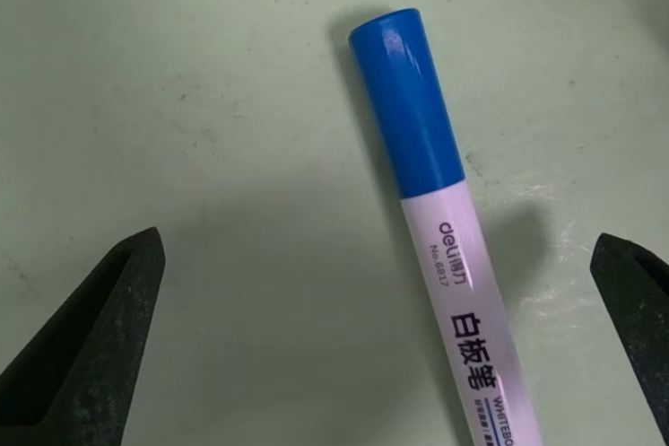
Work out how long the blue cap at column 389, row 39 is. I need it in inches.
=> 1.5 in, roughly.
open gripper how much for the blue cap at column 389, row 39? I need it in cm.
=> It measures about 1.5 cm.
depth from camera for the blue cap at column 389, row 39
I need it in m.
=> The depth is 0.120 m.
